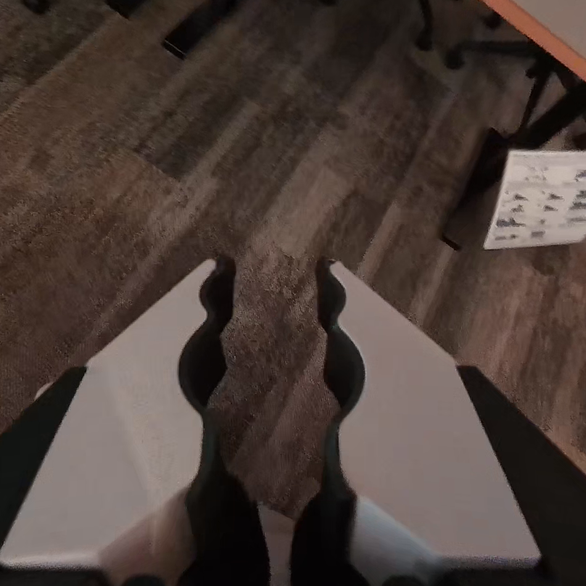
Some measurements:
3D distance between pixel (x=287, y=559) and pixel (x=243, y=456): 0.30 m.
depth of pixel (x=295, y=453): 1.22 m.
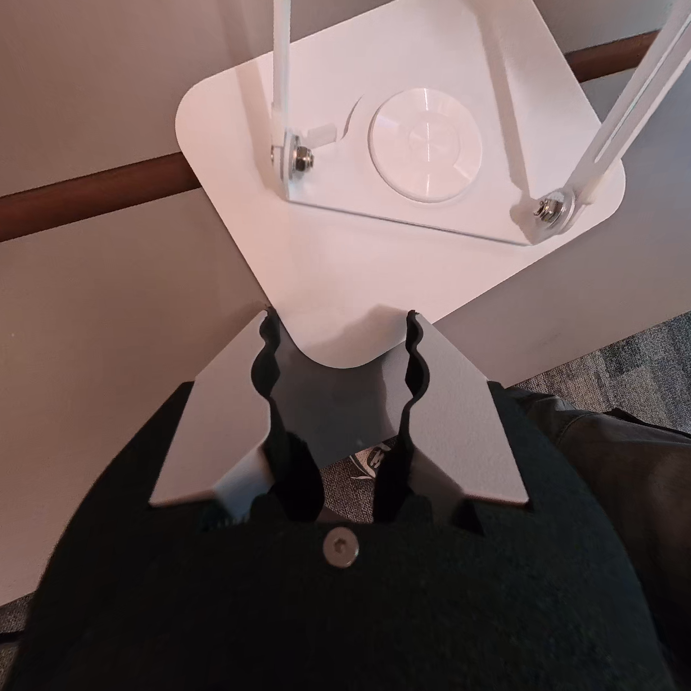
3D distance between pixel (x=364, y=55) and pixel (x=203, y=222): 0.13 m.
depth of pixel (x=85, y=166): 0.14 m.
